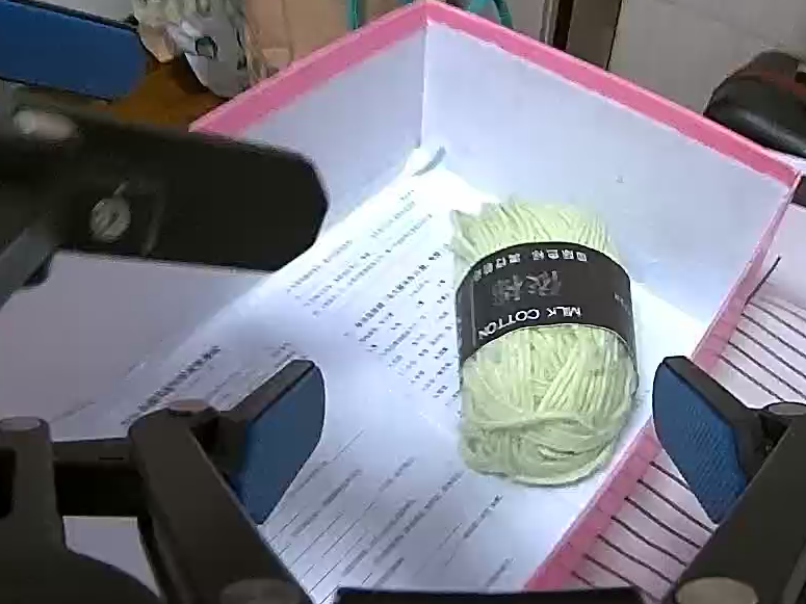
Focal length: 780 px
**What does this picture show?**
A ball of pale green yarn with a black label lies in a white box with pink edges, with dark gripper parts in front of it.

**Length of the yarn at (545, 338) (longest side)? A rough figure will do.**
12 centimeters.

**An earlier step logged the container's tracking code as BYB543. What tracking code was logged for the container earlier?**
The tracking code was BYB543.

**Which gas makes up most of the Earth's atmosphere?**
Nitrogen

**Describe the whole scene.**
A pale green ball of yarn with a black paper band sits in a shallow white box with pink edges, and the bottom of the box has printed text on it. Black gripper parts with blue pads reach in from the left and right. Striped material shows at the right, and there are blurry objects in the background.

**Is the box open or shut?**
The box is open.

